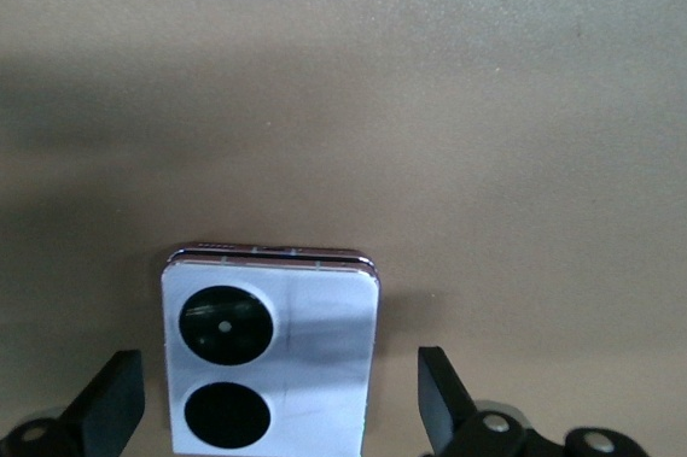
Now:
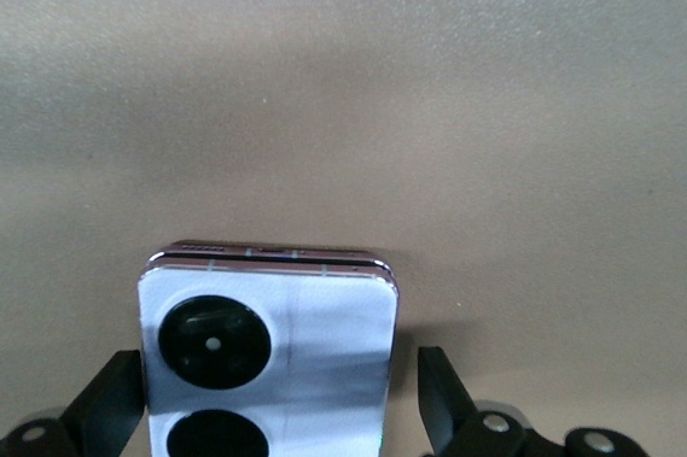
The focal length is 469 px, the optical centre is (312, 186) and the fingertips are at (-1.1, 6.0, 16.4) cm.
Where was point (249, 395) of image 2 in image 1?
[255, 370]
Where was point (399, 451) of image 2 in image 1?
[383, 419]
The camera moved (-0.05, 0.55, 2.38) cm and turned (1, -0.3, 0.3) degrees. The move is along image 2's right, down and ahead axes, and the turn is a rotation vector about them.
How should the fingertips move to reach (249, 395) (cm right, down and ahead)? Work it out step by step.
Same point in image 1: (255, 370)
Lens distortion: small
Corrected for the turn = (255, 370) rotated by (-1, 0.3, -0.3) degrees = (258, 380)
Parallax in y = 380 − 395 = -15 px
Pixels from centre = 380 − 186 = 194 px
Depth = (focal length × move down − pixels from centre × move ahead) ÷ parallax = (469 × 0.55 − 194 × 2.38) ÷ (-15) = (257.95 − 461.72) ÷ (-15) = -203.77 ÷ (-15) = 13.6 cm
Right of the camera = (x − centre x) × depth ÷ focal length = (249 − 312) × 13.6 ÷ 469 = -1.8 cm
Down from the camera = (y − centre y) × depth ÷ focal length = (395 − 186) × 13.6 ÷ 469 = 6.1 cm
Offset = (right, down, depth) − fingertips = (-1.8, 6.1, 13.6) − (-1.1, 6.0, 16.4) = (-0.7, 0.1, -2.8) cm
If I closed now, would that point be between the fingertips? maybe
